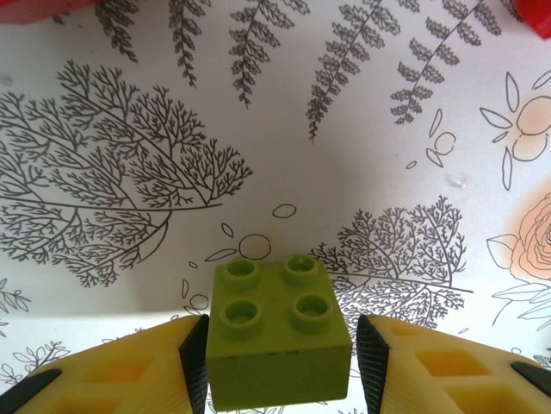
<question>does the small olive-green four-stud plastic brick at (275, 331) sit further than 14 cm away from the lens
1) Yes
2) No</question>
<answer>2)</answer>
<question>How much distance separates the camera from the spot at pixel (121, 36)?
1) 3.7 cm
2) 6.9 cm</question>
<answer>2)</answer>
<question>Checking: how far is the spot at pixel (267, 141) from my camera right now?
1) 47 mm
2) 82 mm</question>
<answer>2)</answer>
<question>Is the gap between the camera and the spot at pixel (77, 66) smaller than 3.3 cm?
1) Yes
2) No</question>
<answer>2)</answer>
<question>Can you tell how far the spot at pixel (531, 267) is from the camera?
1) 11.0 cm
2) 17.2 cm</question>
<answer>1)</answer>
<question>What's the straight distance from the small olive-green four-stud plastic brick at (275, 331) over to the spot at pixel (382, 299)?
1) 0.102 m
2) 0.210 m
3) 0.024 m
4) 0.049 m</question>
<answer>4)</answer>
